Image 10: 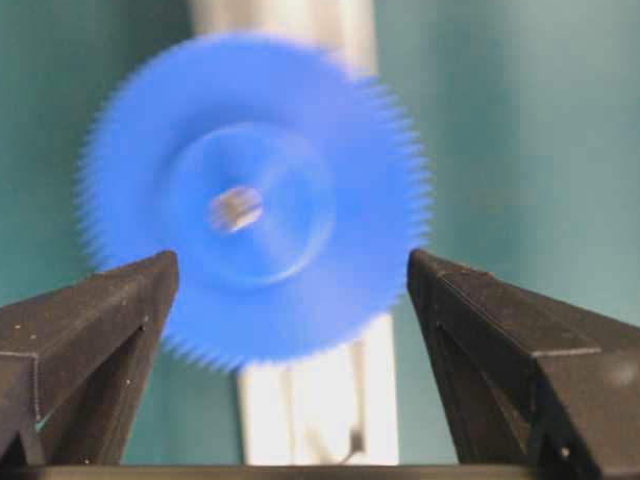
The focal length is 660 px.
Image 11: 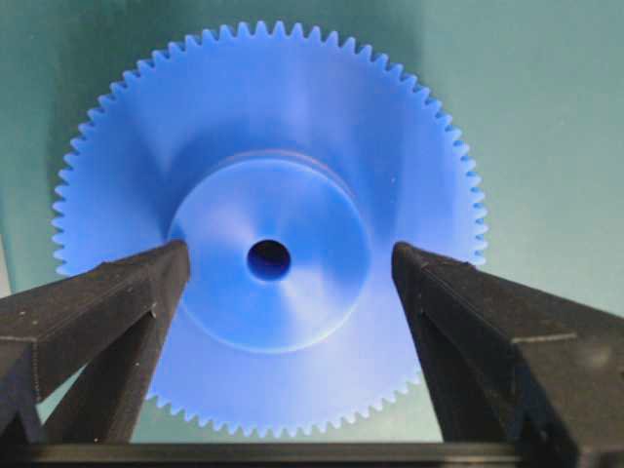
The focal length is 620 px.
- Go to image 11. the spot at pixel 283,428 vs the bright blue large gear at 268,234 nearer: bright blue large gear at 268,234
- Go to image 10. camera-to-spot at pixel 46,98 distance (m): 0.246
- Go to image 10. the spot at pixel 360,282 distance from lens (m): 0.181
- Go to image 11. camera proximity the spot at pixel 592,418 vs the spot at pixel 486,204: spot at pixel 592,418
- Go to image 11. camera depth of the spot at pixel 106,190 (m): 0.165
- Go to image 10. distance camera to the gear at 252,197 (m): 0.172
